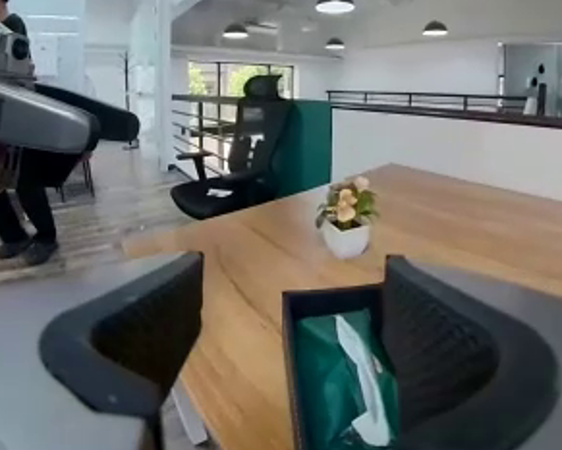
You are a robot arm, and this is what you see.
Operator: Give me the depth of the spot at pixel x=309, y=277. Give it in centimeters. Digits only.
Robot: 53.3
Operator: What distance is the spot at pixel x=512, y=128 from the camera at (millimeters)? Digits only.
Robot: 744
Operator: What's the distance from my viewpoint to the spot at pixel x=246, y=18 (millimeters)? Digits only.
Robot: 4786
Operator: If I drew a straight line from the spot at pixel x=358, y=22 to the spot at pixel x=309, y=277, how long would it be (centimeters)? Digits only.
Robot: 734.9
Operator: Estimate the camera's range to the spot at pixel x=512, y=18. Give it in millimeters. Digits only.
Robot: 3588
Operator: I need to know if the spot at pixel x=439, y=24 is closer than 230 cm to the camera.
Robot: no
